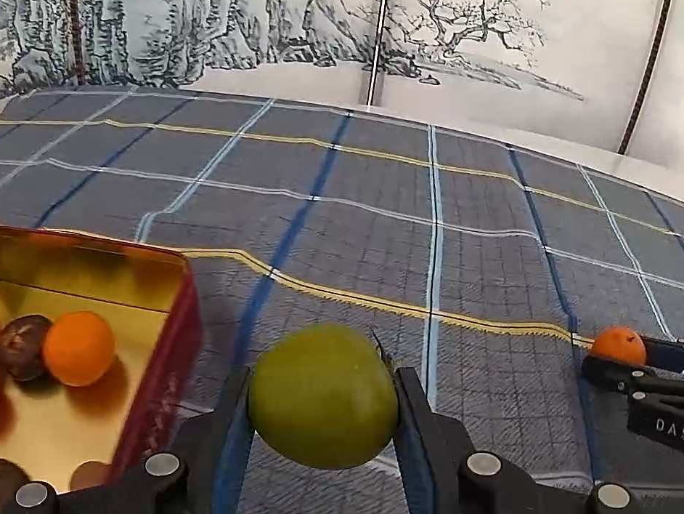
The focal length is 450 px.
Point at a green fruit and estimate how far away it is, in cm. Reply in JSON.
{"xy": [324, 406], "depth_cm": 9.4}
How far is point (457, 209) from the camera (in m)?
0.379
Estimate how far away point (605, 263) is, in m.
0.342
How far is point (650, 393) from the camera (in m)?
0.172
